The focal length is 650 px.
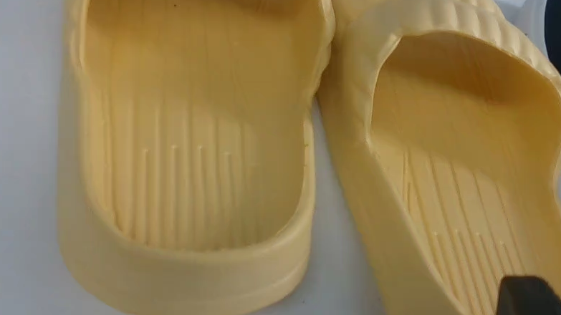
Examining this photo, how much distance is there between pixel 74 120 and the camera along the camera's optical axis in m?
0.217

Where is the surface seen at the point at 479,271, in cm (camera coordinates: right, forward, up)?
(7.3, 23.1, -4.2)

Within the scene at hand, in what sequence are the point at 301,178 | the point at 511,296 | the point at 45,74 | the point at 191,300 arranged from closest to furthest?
the point at 511,296, the point at 191,300, the point at 301,178, the point at 45,74

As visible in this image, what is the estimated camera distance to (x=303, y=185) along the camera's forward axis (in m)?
0.220

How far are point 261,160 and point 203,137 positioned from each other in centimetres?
2.3

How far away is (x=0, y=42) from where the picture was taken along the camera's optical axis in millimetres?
266

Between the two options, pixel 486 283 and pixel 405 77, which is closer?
pixel 486 283

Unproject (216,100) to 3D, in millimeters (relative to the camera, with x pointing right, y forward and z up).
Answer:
(-25, 256, 22)

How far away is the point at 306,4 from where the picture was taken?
0.265 meters

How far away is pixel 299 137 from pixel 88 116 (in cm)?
7.3

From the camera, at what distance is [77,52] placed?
231 mm

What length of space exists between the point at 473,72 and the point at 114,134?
16.1 centimetres

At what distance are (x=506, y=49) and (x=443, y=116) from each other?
0.169 feet

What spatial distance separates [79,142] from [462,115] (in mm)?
167

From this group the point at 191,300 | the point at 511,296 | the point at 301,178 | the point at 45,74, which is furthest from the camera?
the point at 45,74

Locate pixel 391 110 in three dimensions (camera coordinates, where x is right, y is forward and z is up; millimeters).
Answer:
(48, 279, 21)

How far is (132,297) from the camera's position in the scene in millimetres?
187

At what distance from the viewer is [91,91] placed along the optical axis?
23.0 centimetres

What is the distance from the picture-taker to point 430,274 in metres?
0.203

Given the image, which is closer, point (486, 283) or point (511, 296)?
point (511, 296)

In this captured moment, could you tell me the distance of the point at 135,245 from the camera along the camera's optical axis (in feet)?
0.604

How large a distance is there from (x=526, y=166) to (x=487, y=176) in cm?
1.8

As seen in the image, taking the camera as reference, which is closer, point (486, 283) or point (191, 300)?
point (191, 300)
